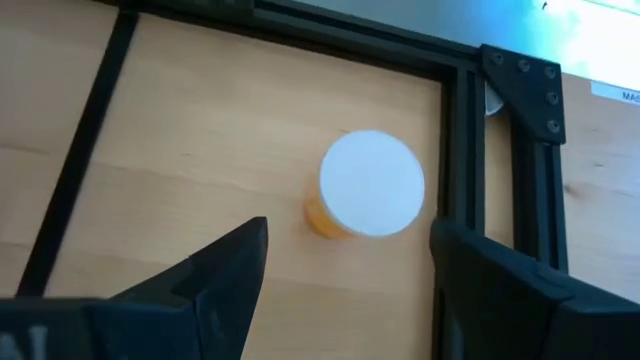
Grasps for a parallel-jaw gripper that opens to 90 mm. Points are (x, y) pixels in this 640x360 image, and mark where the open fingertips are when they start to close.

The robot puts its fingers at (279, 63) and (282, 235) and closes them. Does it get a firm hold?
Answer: No

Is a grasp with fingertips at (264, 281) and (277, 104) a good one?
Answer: No

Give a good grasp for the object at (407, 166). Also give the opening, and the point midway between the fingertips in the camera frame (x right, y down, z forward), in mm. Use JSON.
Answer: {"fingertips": [[315, 140], [394, 252]], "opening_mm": 68, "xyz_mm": [18, 9, 161]}

